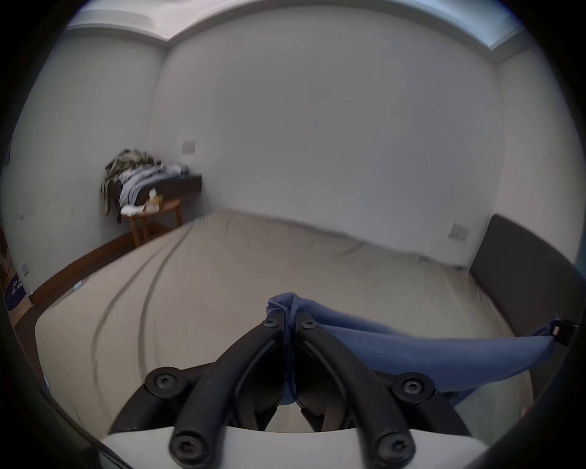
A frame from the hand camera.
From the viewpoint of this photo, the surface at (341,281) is sixty-eight centimetres away.
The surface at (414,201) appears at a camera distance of eighty-nine centimetres.
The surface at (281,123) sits ninety-five centimetres from the camera.
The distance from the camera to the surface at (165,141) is one hundred twenty-three centimetres.
